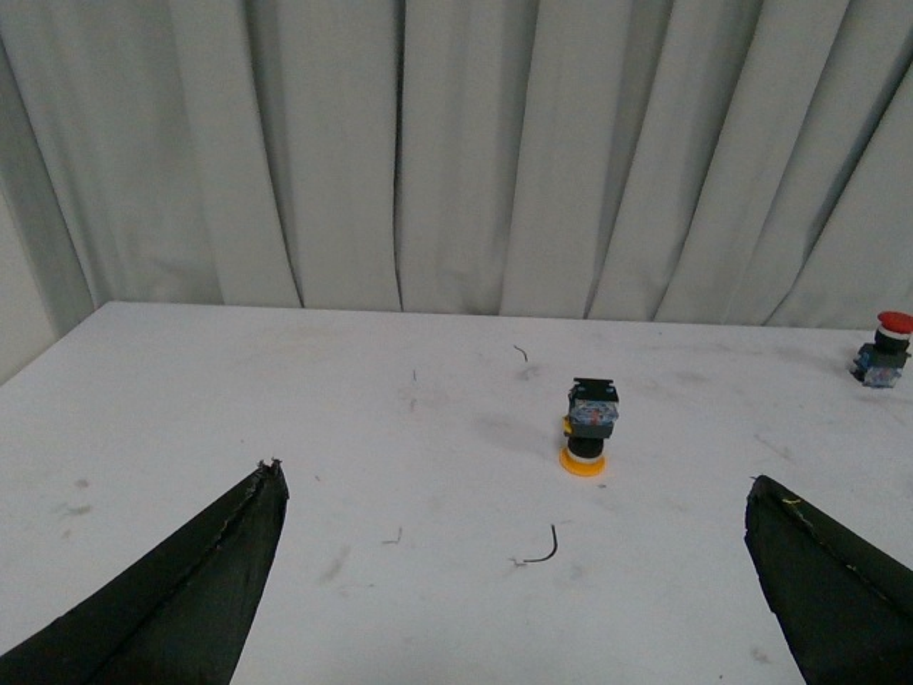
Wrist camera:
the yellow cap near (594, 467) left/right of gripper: right
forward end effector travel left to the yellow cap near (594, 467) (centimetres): 28.0
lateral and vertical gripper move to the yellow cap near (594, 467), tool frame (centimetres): right 10.4, down 24.8
